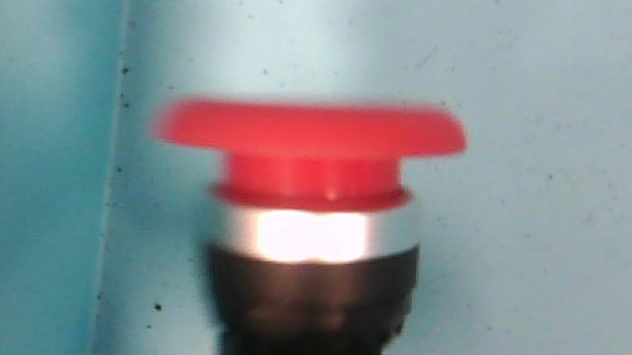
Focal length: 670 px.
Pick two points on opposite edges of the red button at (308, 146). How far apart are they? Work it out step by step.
Physical span ≈ 1.6 cm
Opposite edges: (307, 208), (310, 105)
Span in the image = √((310 - 307)² + (208 - 105)²) = 103 px
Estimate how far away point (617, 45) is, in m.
0.143
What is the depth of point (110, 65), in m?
0.156
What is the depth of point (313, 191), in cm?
9.7
